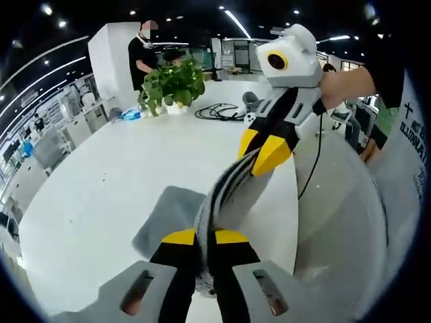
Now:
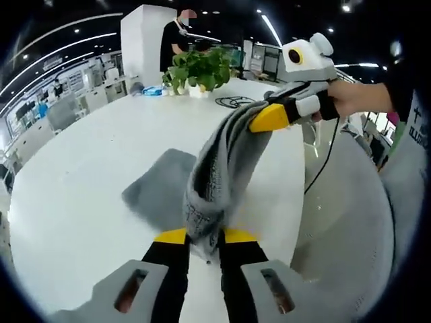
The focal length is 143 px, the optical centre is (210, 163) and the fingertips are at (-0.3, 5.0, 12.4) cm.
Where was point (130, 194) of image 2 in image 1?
[140, 240]
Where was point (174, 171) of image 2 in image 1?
[177, 211]
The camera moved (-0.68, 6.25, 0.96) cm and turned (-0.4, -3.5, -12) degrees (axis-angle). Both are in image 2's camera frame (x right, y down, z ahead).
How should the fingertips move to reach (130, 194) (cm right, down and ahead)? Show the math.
Same point in image 1: (140, 240)
Lens distortion: too large to triangulate
Estimated depth ≈ 25.6 cm
Right of the camera ≈ -16.3 cm
Down from the camera ≈ 6.2 cm
Offset = (right, down, depth) - fingertips = (-16.3, 6.2, 25.6) - (-0.3, 5.0, 12.4) = (-16.0, 1.2, 13.2) cm
Between the fingers? no
